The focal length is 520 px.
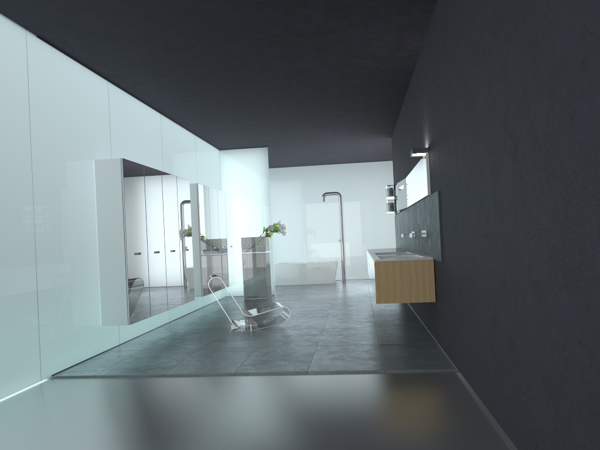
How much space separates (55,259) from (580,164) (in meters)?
5.51

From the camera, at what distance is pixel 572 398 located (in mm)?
2353

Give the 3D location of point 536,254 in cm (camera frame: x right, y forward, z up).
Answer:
(125, 274, -10)

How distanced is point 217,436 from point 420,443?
1.44 meters

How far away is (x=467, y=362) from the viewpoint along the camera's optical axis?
4.69 meters

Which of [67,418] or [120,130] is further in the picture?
[120,130]

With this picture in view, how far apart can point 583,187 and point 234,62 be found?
5.63 meters

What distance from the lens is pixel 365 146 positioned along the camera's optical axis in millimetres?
13942

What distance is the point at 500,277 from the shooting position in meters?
3.46

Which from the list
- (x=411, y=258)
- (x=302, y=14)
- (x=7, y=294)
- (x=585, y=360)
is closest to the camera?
(x=585, y=360)

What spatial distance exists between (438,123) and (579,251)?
3.72 metres

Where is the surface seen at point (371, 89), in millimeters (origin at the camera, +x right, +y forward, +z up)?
(1176, 8510, 2408)

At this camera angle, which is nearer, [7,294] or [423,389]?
[423,389]

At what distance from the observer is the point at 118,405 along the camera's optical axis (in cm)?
464

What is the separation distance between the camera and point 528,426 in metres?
3.02

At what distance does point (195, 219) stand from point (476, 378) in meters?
6.92

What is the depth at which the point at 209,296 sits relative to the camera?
11.9 metres

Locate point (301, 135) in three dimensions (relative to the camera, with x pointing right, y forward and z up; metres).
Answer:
(0.03, 11.97, 2.33)

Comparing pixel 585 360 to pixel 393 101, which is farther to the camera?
pixel 393 101

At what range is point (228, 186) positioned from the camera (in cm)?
1334

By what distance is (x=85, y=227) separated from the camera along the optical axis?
6.64 meters

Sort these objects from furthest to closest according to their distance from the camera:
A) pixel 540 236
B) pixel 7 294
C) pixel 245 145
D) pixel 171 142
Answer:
pixel 245 145 → pixel 171 142 → pixel 7 294 → pixel 540 236

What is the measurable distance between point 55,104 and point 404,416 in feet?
16.9
